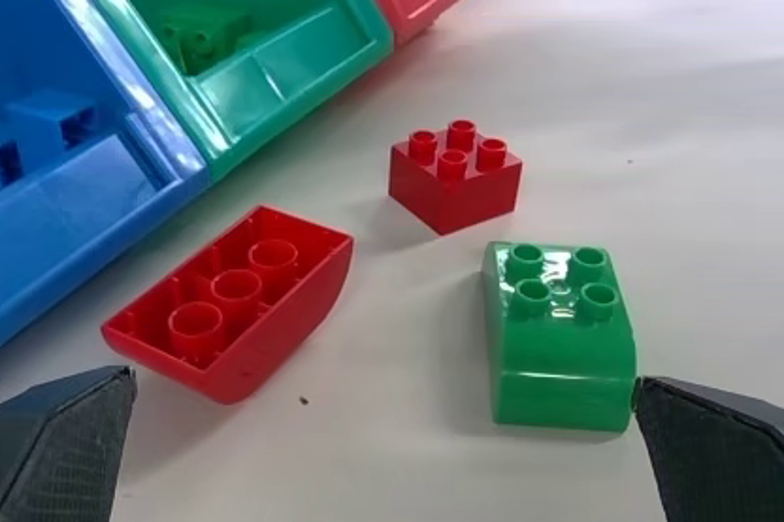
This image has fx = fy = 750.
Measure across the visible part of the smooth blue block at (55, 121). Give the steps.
Physical size: about 2.4 cm
Edge pixels: (15, 139), (93, 105)
Apparent size = sqrt((93 - 15)^2 + (139 - 105)^2) = 85 px
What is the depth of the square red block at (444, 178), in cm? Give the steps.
Physical size: about 4.1 cm
Edge pixels: (393, 196), (514, 155)
Apparent size = sqrt((514 - 393)^2 + (196 - 155)^2) = 128 px
Depth = focal length * physical size / apparent size = 750 * 4.1 / 128 = 24.0 cm
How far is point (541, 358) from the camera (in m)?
0.17
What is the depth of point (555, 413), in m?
0.17
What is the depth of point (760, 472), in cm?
7.4
